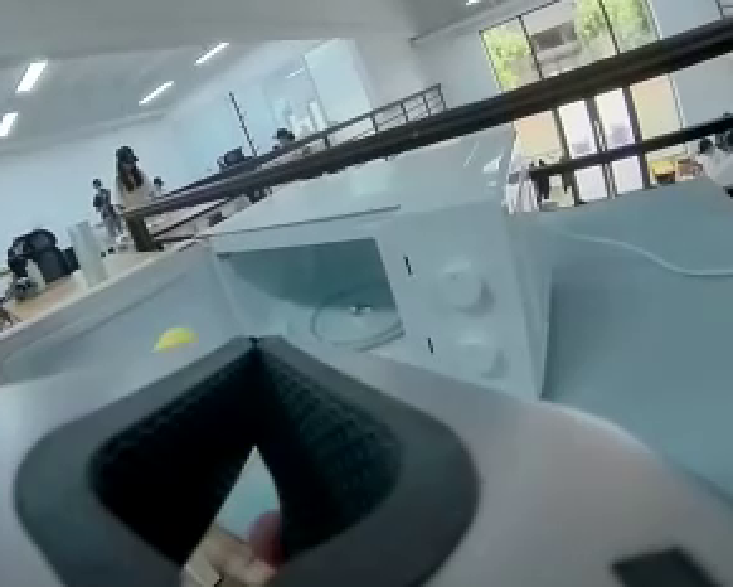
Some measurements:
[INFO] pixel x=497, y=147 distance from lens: 46.5cm
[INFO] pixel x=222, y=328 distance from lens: 59.5cm
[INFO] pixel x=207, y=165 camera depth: 476.0cm
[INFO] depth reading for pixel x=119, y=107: 412.4cm
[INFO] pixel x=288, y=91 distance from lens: 463.4cm
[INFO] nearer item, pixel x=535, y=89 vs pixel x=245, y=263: pixel x=245, y=263
